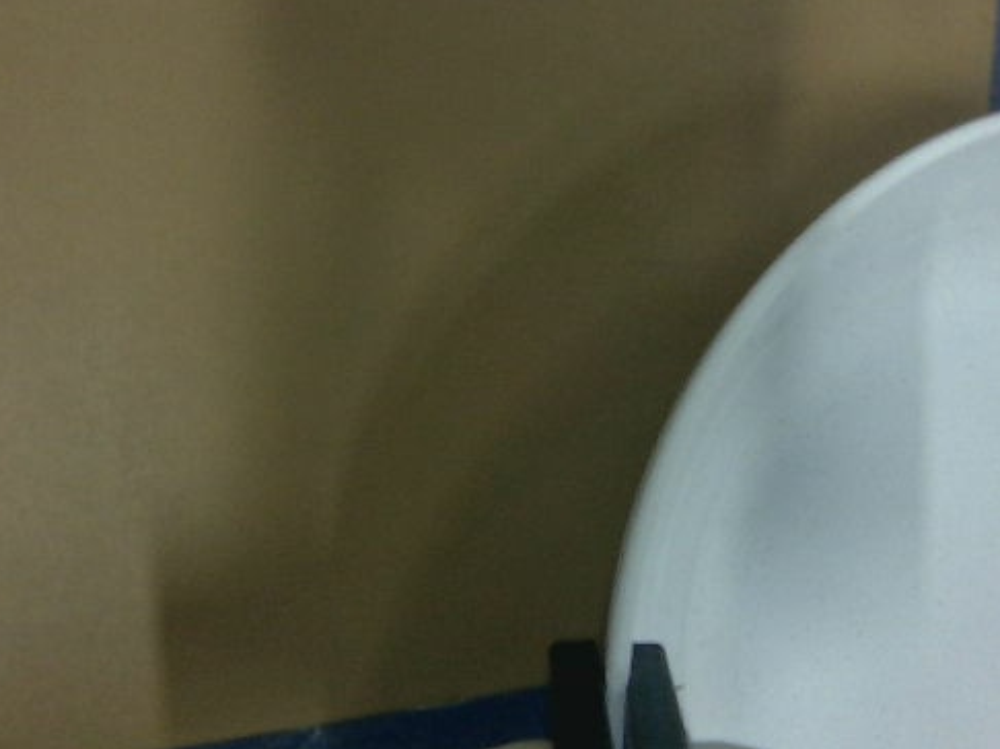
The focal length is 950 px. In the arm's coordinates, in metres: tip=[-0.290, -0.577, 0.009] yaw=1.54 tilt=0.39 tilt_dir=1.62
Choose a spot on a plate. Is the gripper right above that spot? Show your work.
Plate: at (904, 552)
Going straight down, the gripper lands at: (573, 671)
Gap right in the image ≈ 0.076 m
Gap up in the image ≈ 0.013 m
Image right, in the arm's axes = (cos(yaw), sin(yaw)) = (cos(1.54), sin(1.54)) = (0.031, 1.000)
Image up, in the arm's axes = (-sin(yaw), cos(yaw)) = (-1.000, 0.031)
Move = gap right × image right + gap up × image up = 0.076 × (0.031, 1.000) + 0.013 × (-1.000, 0.031) = (-0.011, 0.076) m
Target = tip + move = (-0.290, -0.577) + (-0.011, 0.076) = (-0.301, -0.501) m
Length of the move = √((-0.011)² + 0.076²) = 0.077 m
Lined up (within 0.02 m)? 0.077 ≥ 0.02, so no
